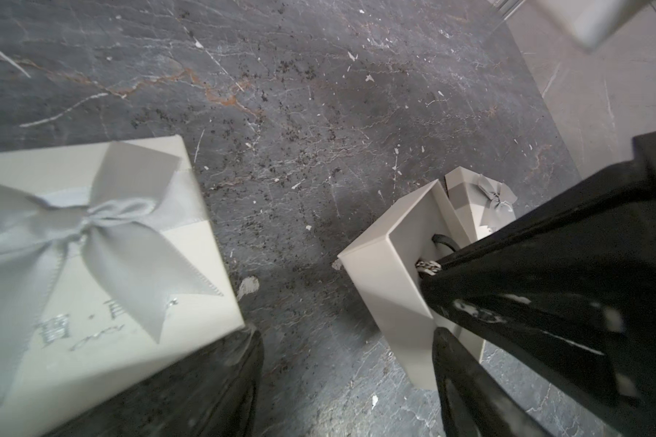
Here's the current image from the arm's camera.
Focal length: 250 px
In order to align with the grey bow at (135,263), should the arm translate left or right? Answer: left
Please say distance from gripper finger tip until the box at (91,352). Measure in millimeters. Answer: approximately 77 millimeters
